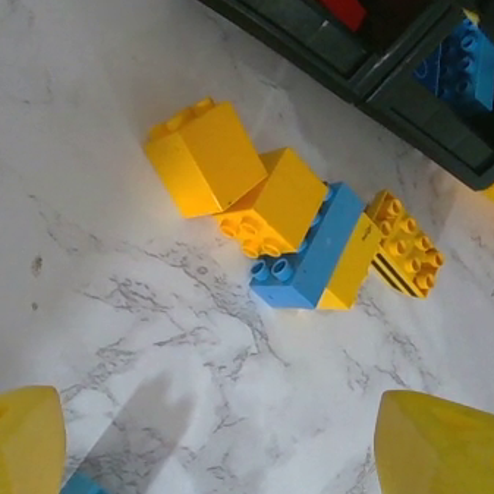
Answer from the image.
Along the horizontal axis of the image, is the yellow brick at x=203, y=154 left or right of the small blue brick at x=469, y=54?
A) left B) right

A

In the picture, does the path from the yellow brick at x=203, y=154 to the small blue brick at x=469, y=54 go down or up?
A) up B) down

A

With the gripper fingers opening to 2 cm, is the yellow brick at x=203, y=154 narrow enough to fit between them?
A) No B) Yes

A

